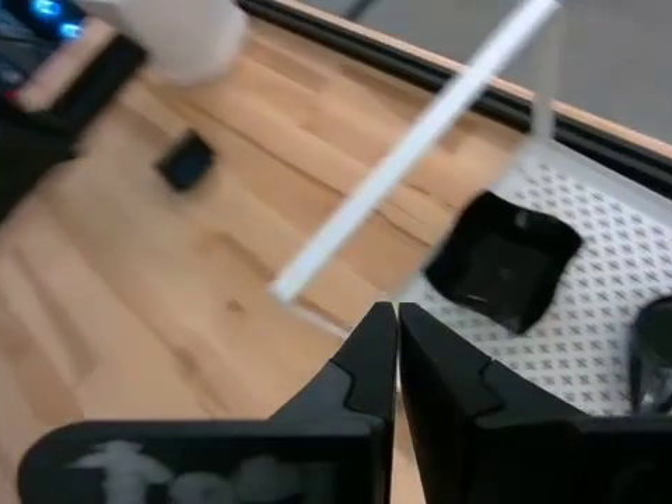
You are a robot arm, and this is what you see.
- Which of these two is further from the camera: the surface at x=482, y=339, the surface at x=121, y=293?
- the surface at x=121, y=293
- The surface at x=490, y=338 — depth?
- about 33.5cm
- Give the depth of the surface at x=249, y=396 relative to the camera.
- about 39.2cm
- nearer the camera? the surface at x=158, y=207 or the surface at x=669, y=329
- the surface at x=669, y=329
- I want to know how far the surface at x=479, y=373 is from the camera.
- about 6.9cm
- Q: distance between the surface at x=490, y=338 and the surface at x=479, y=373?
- about 28.5cm
